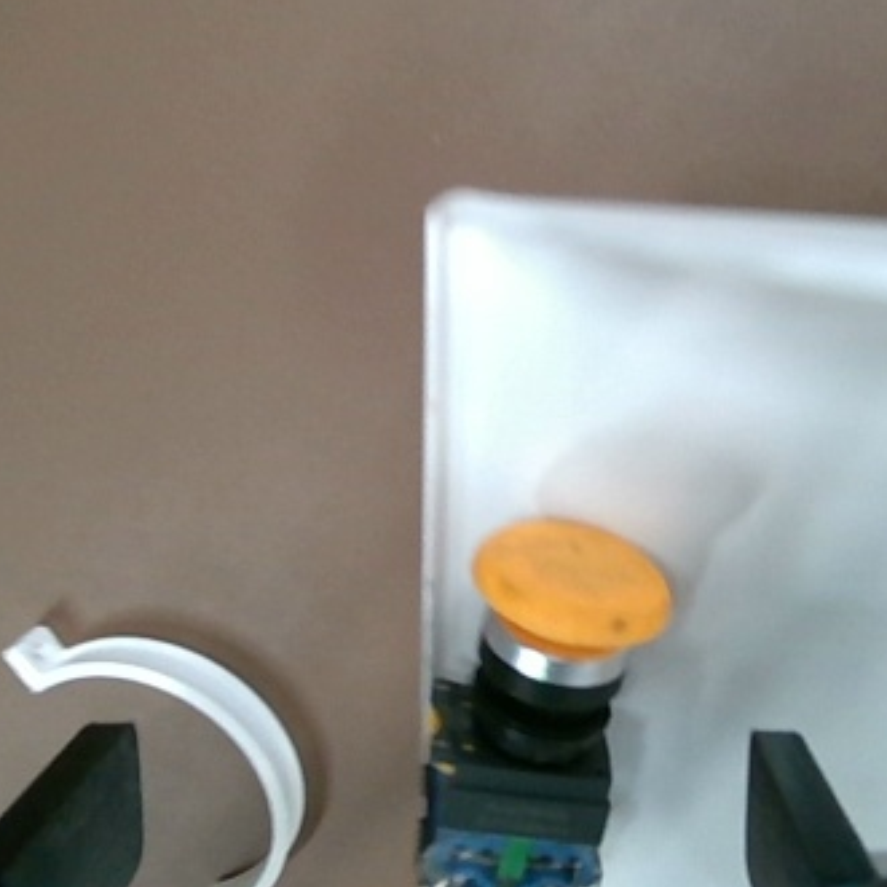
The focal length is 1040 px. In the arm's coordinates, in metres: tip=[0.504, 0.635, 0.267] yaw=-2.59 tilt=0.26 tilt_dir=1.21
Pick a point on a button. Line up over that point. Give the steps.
Button: pixel (545, 738)
Where the gripper would land: (504, 635)
Offset right in the image ≈ 0.007 m
Offset up in the image ≈ -0.024 m
Image right, in the arm's axes = (cos(yaw), sin(yaw)) = (cos(-2.59), sin(-2.59)) = (-0.852, -0.524)
Image up, in the arm's axes = (-sin(yaw), cos(yaw)) = (0.524, -0.852)
Move = offset right × image right + offset up × image up = 0.007 × (-0.852, -0.524) + (-0.024) × (0.524, -0.852) = (-0.019, 0.017) m
New position = tip + move = (0.504, 0.635) + (-0.019, 0.017) = (0.485, 0.652) m
Length of the move = √((-0.019)² + 0.017²) = 0.025 m
Lined up to begin with (within 0.02 m)? 0.025 ≥ 0.02, so no
